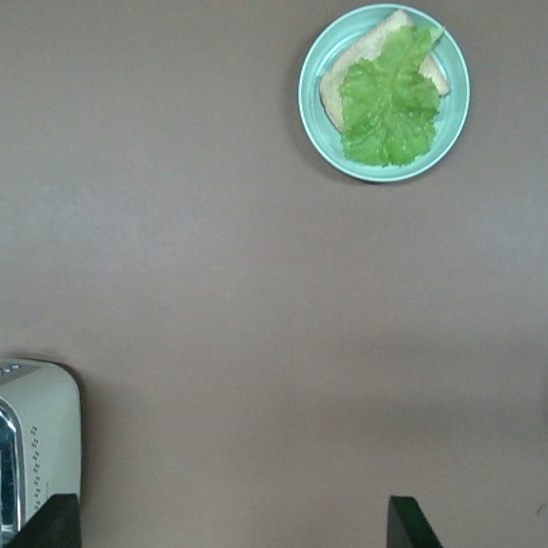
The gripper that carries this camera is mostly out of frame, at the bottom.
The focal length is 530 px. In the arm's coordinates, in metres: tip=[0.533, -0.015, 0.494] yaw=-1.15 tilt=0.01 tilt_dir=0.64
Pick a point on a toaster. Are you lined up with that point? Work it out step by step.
Toaster: at (6, 415)
Going straight down, the gripper lands at: (260, 350)
Error right in the image ≈ -0.238 m
Error up in the image ≈ -0.038 m
Image right, in the arm's axes = (cos(yaw), sin(yaw)) = (cos(-1.15), sin(-1.15)) = (0.408, -0.913)
Image up, in the arm's axes = (-sin(yaw), cos(yaw)) = (0.913, 0.408)
Move = error right × image right + error up × image up = -0.238 × (0.408, -0.913) + (-0.038) × (0.913, 0.408) = (-0.132, 0.202) m
Target = tip + move = (0.533, -0.015) + (-0.132, 0.202) = (0.401, 0.187) m
Distance to move = √((-0.132)² + 0.202²) = 0.241 m
Lined up (within 0.02 m)? 0.241 ≥ 0.02, so no
